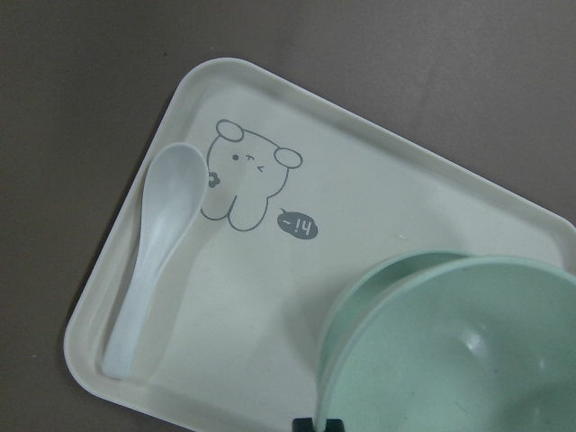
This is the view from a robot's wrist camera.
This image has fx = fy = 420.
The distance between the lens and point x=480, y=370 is 0.197 meters.
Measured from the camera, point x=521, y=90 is 0.298 meters away.
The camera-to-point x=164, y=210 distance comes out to 0.250 meters.
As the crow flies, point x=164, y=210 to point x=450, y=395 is 0.182 meters.
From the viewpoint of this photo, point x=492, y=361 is 0.196 meters away.
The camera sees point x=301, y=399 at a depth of 0.274 meters.
